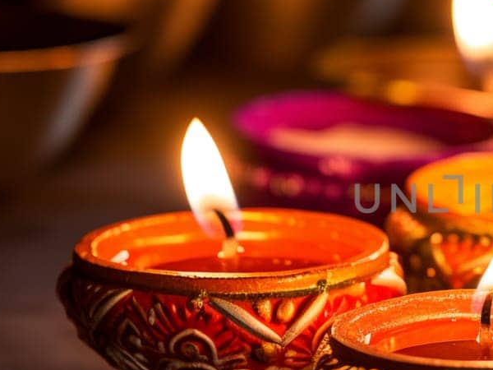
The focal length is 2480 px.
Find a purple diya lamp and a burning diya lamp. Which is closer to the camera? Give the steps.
Purple diya lamp: pixel (347, 146), depth ≈ 64.1 cm
Burning diya lamp: pixel (220, 290), depth ≈ 50.0 cm
Depths: 50.0 < 64.1
Closer: burning diya lamp
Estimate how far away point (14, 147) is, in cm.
64.2
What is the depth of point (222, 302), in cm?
50.0
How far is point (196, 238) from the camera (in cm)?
54.5
